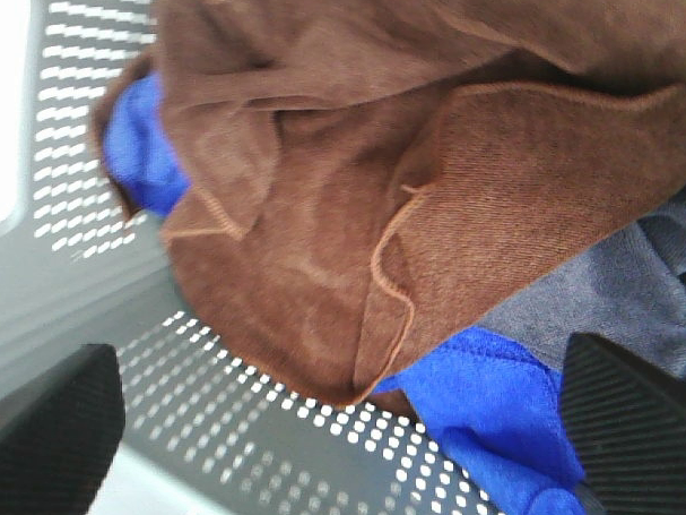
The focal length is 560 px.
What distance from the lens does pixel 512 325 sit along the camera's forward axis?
0.27 m

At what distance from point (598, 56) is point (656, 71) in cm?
2.2

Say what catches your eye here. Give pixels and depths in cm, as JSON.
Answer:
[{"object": "grey perforated basket", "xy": [261, 438], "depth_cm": 28.7}, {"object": "dark brown towel", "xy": [352, 189], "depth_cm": 27.7}, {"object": "blue cloth", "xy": [487, 404], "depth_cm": 28.8}, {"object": "grey cloth", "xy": [611, 291], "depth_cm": 25.5}]

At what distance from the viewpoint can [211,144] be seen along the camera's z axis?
28.1 centimetres

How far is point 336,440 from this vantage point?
11.75 inches

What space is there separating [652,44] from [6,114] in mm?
277

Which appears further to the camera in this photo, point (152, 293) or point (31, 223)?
point (152, 293)

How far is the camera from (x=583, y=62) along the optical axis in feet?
0.71

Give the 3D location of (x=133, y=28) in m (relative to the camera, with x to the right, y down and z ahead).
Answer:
(-0.113, -0.124, 0.298)

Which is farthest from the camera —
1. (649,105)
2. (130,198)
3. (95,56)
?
(130,198)

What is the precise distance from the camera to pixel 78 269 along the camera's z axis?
1.060 ft

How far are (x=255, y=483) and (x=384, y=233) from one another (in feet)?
0.43

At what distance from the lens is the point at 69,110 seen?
286 mm

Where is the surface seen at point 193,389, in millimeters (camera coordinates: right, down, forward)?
(-80, 71, 304)

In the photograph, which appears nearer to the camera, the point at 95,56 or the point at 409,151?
the point at 409,151

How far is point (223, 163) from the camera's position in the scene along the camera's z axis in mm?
289

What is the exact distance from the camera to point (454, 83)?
0.809ft

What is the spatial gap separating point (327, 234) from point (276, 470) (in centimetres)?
11.7
